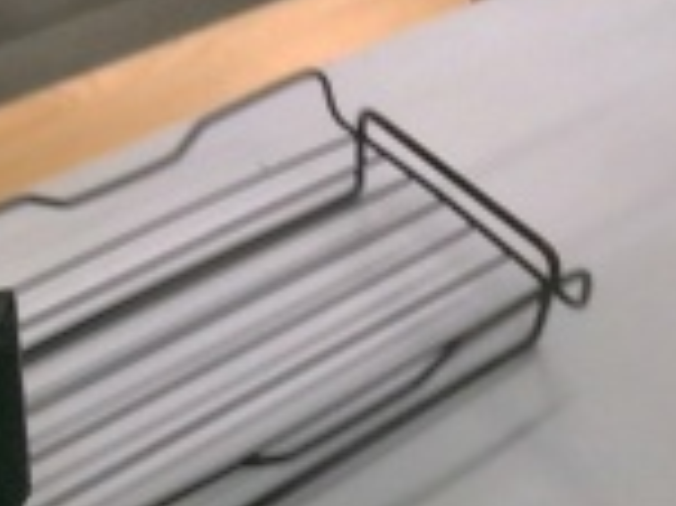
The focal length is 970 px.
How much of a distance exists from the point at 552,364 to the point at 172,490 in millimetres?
142

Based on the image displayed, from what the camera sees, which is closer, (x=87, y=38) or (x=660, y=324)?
(x=660, y=324)

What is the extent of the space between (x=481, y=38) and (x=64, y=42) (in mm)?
1280

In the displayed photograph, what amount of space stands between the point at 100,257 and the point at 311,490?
0.140 meters

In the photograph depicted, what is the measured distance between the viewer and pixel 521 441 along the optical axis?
32.8 cm

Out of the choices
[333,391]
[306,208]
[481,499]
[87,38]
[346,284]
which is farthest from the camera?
[87,38]

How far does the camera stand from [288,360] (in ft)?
1.154

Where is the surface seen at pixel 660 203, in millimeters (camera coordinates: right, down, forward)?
(134, -20, 420)

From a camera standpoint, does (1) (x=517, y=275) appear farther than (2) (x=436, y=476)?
Yes

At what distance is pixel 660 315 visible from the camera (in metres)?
0.372

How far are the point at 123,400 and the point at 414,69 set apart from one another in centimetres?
24.0

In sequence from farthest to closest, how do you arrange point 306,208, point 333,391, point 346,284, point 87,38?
point 87,38 > point 306,208 > point 346,284 > point 333,391

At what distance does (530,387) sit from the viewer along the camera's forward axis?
0.345 metres

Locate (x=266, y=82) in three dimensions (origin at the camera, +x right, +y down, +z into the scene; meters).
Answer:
(-0.039, -0.090, 0.517)

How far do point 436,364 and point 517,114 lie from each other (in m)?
0.164

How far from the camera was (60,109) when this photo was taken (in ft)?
1.633

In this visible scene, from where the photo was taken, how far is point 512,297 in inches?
14.84

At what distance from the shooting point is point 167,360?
0.351m

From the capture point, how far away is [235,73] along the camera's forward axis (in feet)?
1.711

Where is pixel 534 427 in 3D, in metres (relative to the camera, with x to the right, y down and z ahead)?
(0.066, 0.059, 0.332)

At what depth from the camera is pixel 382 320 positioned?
1.202 ft

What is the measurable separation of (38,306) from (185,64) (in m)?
0.205

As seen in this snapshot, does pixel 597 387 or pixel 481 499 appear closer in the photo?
pixel 481 499
